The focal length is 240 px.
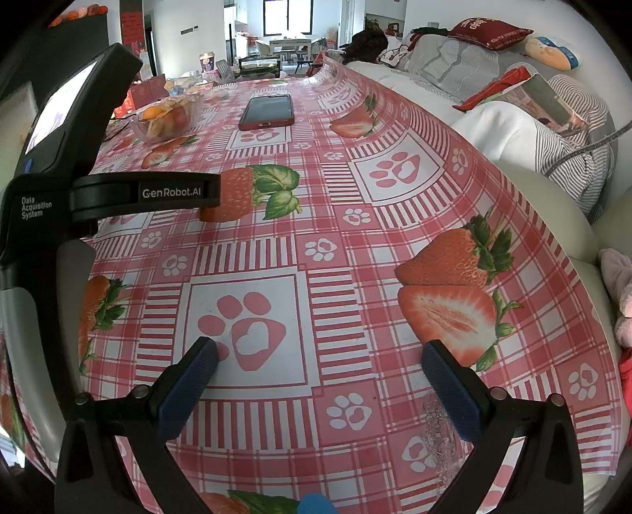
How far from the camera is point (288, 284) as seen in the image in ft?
0.454

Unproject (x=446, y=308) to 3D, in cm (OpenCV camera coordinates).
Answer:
(7.1, 2.2, 12.1)

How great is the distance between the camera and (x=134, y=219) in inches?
6.80

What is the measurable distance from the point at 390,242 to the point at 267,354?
4.05 inches

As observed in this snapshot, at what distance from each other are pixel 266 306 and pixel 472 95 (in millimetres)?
1718

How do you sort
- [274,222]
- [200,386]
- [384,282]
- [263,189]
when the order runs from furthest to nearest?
1. [263,189]
2. [274,222]
3. [384,282]
4. [200,386]

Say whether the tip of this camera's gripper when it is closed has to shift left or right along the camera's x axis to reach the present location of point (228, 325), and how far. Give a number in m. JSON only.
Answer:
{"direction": "left", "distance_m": 0.049}

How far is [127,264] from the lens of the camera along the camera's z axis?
0.144 metres

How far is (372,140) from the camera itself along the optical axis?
9.03 inches

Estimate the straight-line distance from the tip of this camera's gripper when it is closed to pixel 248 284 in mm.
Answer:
51

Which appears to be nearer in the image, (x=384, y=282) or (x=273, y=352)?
(x=273, y=352)

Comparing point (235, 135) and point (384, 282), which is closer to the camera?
point (384, 282)

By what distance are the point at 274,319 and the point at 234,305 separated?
25 mm

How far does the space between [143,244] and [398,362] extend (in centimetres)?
19.6

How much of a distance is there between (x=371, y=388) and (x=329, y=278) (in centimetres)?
6.6

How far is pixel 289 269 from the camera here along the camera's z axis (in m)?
0.145

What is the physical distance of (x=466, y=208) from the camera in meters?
0.133

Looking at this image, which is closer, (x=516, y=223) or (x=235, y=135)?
(x=516, y=223)

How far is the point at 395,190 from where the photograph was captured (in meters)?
0.180

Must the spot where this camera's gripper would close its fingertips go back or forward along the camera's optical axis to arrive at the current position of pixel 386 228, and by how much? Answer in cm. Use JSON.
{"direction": "forward", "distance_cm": 3.4}

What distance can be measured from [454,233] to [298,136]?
0.215 meters

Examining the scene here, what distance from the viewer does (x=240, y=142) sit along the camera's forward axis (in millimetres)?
256

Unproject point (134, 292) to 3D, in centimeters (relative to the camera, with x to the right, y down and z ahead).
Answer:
(-12.5, 1.6, 13.0)

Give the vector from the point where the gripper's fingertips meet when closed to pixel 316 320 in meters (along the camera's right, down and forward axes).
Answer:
(-0.002, -0.010, -0.004)

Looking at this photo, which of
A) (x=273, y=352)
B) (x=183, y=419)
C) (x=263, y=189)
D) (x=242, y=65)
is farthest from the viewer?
(x=242, y=65)

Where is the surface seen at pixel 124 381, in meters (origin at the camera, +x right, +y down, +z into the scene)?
(-0.111, 0.064, 0.095)

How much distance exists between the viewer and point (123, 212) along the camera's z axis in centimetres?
7.4
